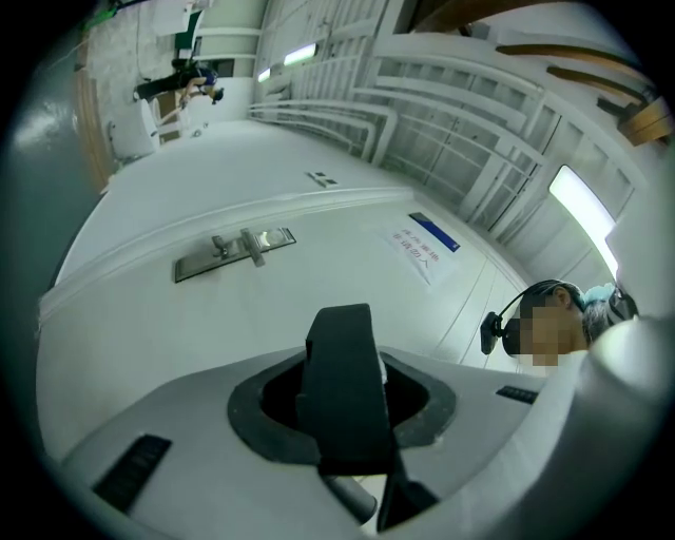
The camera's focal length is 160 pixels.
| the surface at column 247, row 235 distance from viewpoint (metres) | 0.32 |
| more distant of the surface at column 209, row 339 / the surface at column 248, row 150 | surface at column 248, row 150 |
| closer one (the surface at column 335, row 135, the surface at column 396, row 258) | surface at column 396, row 258 |
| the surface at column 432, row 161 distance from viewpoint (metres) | 1.12 |
